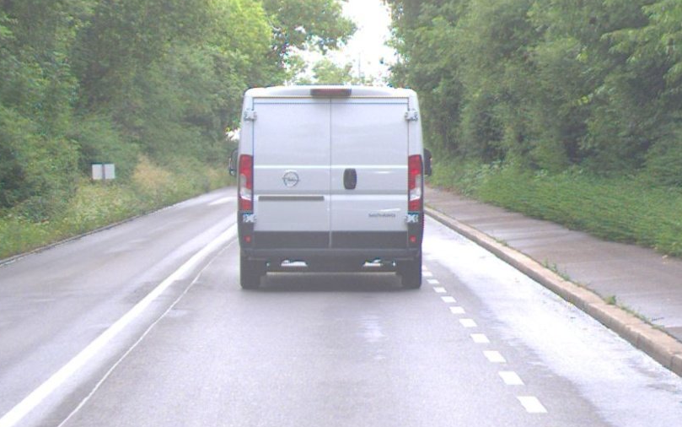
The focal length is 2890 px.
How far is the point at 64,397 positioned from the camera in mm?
19052

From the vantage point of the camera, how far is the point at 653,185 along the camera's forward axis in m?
45.3

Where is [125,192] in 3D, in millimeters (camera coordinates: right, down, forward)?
(-5473, -529, 73195)

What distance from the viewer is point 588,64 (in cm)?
5137

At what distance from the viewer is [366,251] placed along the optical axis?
30.5 metres

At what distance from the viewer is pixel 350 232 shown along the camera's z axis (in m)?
30.6

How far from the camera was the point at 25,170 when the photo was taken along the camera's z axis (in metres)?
54.5

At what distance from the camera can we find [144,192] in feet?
254

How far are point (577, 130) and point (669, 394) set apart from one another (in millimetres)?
43209

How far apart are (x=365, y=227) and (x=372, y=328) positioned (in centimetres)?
525

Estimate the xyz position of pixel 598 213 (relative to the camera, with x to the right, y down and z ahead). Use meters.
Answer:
(4.13, -0.01, 46.41)

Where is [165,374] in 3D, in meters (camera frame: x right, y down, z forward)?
(-1.23, 1.12, 20.25)

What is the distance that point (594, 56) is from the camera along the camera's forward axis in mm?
51458

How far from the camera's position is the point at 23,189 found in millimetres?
54386
